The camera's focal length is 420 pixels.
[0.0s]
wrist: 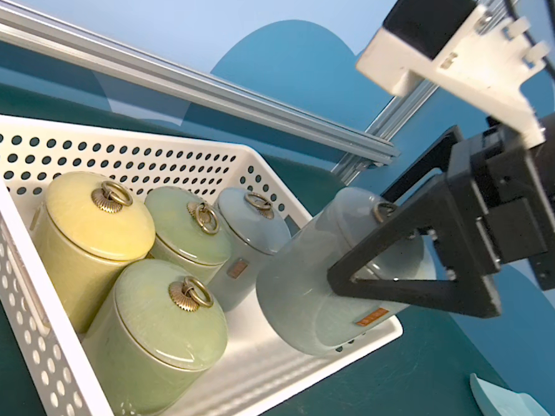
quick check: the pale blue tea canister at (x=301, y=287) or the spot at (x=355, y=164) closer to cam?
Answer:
pale blue tea canister at (x=301, y=287)
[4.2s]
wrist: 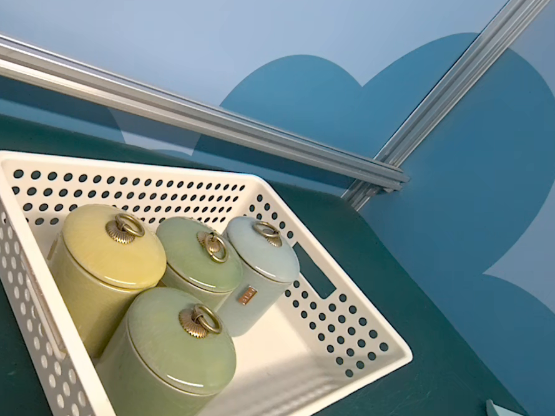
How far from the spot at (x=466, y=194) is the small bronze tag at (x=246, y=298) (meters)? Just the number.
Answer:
0.566
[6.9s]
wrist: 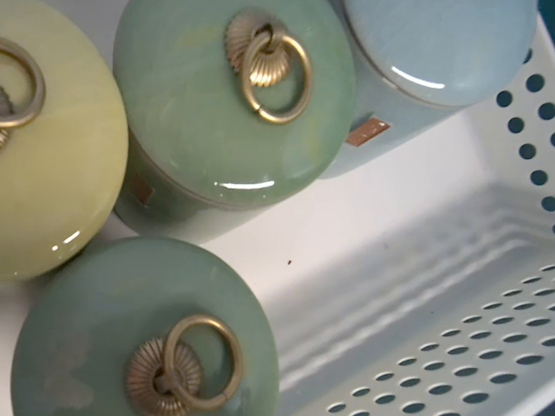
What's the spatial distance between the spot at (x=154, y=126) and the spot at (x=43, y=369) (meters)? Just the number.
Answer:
0.071
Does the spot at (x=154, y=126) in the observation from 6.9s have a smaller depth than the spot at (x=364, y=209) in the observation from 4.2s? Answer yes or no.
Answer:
yes
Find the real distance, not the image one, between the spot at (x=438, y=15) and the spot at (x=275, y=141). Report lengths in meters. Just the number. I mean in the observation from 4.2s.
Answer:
0.296
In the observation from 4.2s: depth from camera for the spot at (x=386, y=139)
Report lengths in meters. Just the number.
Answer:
0.896
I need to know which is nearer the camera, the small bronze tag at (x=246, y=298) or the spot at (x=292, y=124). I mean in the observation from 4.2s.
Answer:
small bronze tag at (x=246, y=298)
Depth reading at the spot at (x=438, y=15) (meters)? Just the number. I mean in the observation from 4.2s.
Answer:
0.768
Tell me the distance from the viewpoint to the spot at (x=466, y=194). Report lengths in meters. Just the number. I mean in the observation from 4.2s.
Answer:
0.838
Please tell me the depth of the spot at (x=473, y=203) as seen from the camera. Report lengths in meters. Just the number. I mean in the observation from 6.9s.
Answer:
0.294
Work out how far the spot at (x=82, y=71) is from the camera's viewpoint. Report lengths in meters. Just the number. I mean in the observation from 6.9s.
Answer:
0.109
